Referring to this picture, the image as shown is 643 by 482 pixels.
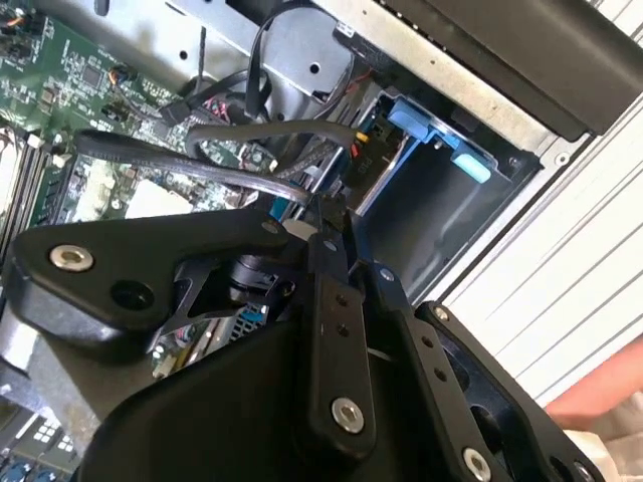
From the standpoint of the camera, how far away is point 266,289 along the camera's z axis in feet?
0.357

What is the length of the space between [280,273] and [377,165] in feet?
0.260

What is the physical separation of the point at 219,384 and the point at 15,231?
1.196 ft

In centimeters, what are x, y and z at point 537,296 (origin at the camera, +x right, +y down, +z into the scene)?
(20.3, 5.3, 36.9)

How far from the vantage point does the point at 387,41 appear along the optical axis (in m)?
0.133

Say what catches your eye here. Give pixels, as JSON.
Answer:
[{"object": "flat black disk wire", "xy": [201, 167]}]

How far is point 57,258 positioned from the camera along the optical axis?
6.7 centimetres

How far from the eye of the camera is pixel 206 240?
92 mm

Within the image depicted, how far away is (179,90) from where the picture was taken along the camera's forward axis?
29.7 cm

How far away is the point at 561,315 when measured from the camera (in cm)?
37.7

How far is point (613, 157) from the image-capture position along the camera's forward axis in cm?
30.8

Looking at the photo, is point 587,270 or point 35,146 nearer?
point 35,146

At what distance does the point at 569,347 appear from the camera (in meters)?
0.394

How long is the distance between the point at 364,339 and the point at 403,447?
2.1 cm

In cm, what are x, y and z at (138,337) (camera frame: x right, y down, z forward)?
(-3.0, 1.6, 6.5)

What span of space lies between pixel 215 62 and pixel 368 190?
7.18 inches

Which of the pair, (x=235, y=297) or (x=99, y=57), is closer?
(x=235, y=297)

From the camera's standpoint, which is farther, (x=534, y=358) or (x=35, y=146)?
(x=534, y=358)
